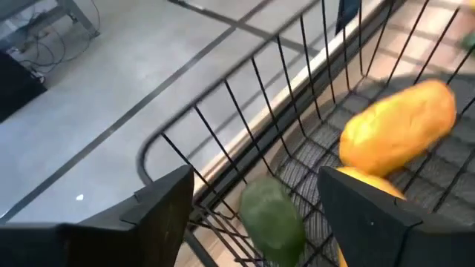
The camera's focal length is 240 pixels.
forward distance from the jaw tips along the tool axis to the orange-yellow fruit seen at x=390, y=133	0.08 metres
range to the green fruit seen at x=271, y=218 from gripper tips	0.09 metres
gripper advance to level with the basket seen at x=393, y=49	0.23 metres
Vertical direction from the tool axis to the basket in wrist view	up
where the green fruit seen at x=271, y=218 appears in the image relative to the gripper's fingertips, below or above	below
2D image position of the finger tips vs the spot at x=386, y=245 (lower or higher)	higher
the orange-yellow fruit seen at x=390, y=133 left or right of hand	right
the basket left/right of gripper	right
